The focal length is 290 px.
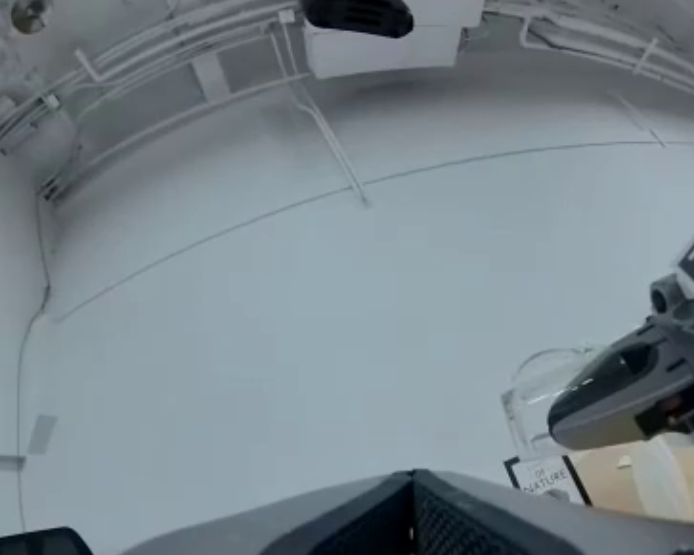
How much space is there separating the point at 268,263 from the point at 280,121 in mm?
914

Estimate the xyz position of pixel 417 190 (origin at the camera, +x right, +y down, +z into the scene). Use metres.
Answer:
(0.292, -0.379, 1.213)

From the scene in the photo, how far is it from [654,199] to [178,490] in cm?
264.6

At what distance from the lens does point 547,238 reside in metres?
1.04

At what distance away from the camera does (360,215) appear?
117.1cm

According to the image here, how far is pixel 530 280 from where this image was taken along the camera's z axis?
37.57 inches

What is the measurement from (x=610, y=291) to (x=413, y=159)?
1.05m

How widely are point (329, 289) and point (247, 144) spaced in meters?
0.98

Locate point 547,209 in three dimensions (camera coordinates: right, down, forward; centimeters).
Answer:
(88.2, -34.2, 111.8)

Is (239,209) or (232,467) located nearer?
(232,467)

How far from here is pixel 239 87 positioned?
1626 mm

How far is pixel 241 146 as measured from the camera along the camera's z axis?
147.3cm

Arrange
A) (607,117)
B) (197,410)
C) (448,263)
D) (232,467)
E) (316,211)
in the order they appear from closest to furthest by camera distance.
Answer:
1. (232,467)
2. (197,410)
3. (448,263)
4. (316,211)
5. (607,117)

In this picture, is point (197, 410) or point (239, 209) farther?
point (239, 209)

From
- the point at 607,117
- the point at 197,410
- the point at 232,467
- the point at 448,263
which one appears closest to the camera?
the point at 232,467

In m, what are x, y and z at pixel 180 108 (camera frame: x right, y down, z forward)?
(-0.975, -0.995, 1.547)

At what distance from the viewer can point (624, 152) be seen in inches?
52.41

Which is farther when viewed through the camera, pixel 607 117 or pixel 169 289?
pixel 607 117

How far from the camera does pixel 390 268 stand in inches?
40.82

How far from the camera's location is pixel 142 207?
53.56 inches

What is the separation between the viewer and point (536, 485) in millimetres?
455

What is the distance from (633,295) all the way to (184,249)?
1.92 meters

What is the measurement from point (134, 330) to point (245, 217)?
633 millimetres
